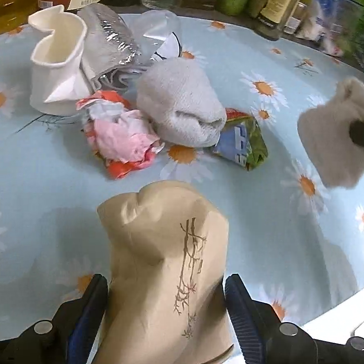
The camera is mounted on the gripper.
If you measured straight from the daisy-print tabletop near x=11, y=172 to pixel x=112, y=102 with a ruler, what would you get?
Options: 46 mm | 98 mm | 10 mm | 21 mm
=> 98 mm
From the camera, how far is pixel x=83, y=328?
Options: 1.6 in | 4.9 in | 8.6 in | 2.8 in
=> 2.8 in
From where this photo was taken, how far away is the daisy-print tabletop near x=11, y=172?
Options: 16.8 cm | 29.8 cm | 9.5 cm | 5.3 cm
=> 16.8 cm
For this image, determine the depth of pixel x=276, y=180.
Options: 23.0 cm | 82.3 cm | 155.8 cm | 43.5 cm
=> 23.0 cm
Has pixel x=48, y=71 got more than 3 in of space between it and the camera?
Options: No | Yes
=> Yes
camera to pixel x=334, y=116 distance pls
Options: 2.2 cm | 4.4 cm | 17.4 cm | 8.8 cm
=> 17.4 cm
